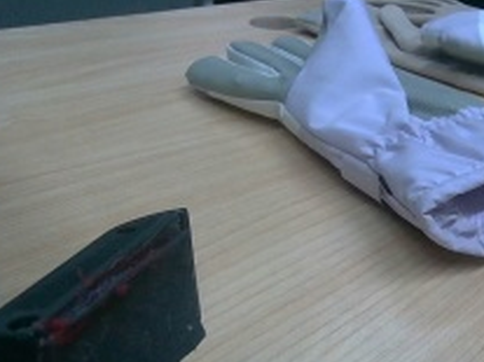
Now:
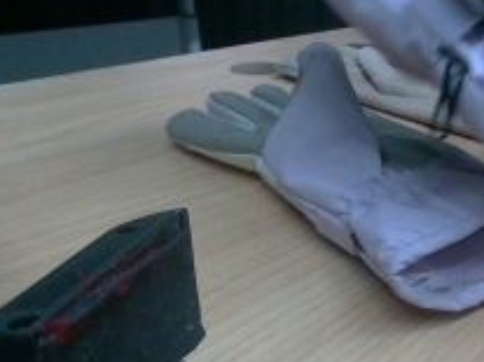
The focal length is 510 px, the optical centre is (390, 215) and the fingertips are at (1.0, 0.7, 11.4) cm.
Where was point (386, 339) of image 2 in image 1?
[409, 282]
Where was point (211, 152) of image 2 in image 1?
[232, 99]
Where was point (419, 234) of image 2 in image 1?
[450, 175]
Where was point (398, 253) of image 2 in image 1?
[429, 192]
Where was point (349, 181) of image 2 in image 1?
[376, 126]
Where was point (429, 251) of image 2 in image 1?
[460, 190]
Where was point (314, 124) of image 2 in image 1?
[339, 72]
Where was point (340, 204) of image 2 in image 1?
[367, 148]
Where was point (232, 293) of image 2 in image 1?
[255, 232]
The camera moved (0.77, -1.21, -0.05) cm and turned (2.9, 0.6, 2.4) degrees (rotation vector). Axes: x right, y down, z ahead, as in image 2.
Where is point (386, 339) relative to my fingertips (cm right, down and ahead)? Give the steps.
Match in image 1: (409, 282)
Lens distortion: small
With the camera's turn undone = (409, 282) rotated by (-2.9, -0.6, -2.4) degrees = (407, 308)
Disparity in y = 308 - 339 = -31 px
Pixels from centre = 308 - 215 = 93 px
Depth = (focal length * move down - pixels from centre * move ahead) / disparity = (510 * (-1.21) - 93 * (-0.05)) / (-31) = (-617.1 - (-4.65)) / (-31) = -612.45 / (-31) = 19.8 cm
Right of the camera = (x - centre x) * depth / focal length = (386 - 390) * 19.8 / 510 = -0.2 cm
Down from the camera = (y - centre y) * depth / focal length = (339 - 215) * 19.8 / 510 = 4.8 cm
Offset = (right, down, depth) - fingertips = (-0.2, 4.8, 19.8) - (1.0, 0.7, 11.4) = (-1.2, 4.1, 8.4) cm
Between the fingers? no
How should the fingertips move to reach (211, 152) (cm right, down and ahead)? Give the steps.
Match in image 1: (232, 99)
Lens distortion: small
With the camera's turn undone = (232, 99) rotated by (-2.9, -0.6, -2.4) degrees = (224, 132)
Disparity in y = 132 - 152 = -20 px
Pixels from centre = 132 - 215 = -83 px
Depth = (focal length * move down - pixels from centre * move ahead) / disparity = (510 * (-1.21) - (-83) * (-0.05)) / (-20) = (-617.1 - 4.15) / (-20) = -621.25 / (-20) = 31.1 cm
Right of the camera = (x - centre x) * depth / focal length = (211 - 390) * 31.1 / 510 = -10.9 cm
Down from the camera = (y - centre y) * depth / focal length = (152 - 215) * 31.1 / 510 = -3.8 cm
Offset = (right, down, depth) - fingertips = (-10.9, -3.8, 31.1) - (1.0, 0.7, 11.4) = (-11.9, -4.5, 19.7) cm
Between the fingers? no
